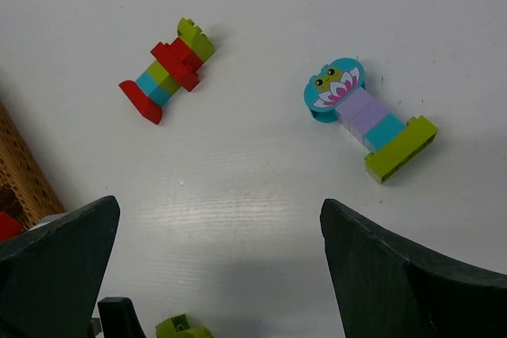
If the image were displayed upside down on a monitor, which of the lime-green brick at pixel column 155, row 70 or the teal-blue lego at pixel column 390, row 126 would a viewer see further up the screen?

the teal-blue lego

Seen from the wrist camera, should the robot steer its gripper left or right to retreat from the lime-green brick at pixel column 155, row 70?

right

Sweeping the teal-blue lego at pixel column 390, row 126 away from the lime-green brick at pixel column 155, row 70 means moving it which way in the image, right or left?

right

If a waterline drawn on the image rose steadily from its bottom edge, which of the lime-green brick at pixel column 155, row 70 or the red lego at pixel column 3, row 228 would it reach first?

the red lego

If this image had been mistakenly mirrored left-to-right, on which side of the lime-green lego at pixel column 382, row 164 would the red lego at pixel column 3, row 228 appear, right or left?

right

Panning a tight window horizontally from the lime-green lego at pixel column 382, row 164 toward the red lego at pixel column 3, row 228: is that a pan to the left or right?

left

